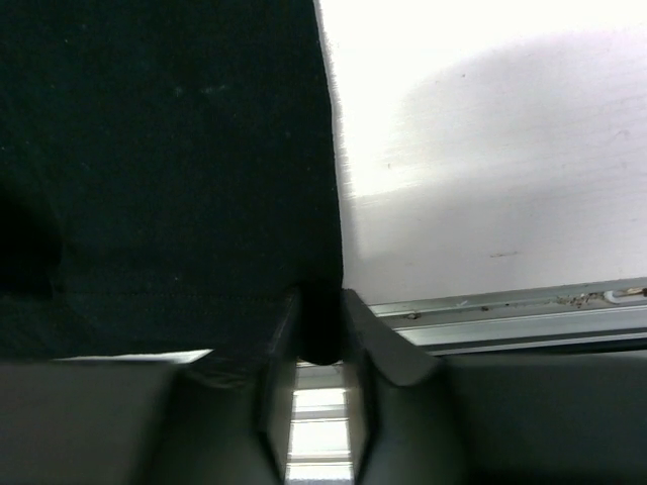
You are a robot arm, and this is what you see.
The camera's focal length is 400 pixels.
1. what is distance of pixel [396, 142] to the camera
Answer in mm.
It's roughly 126 millimetres from the lens.
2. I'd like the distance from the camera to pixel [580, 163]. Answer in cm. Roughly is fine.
Close to 12 centimetres.
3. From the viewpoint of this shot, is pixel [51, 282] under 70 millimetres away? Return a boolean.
false
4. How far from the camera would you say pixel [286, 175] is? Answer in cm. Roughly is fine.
Around 13 centimetres.
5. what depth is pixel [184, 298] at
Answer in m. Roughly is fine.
Close to 0.16 metres.
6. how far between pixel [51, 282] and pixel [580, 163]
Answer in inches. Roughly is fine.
approx 8 inches
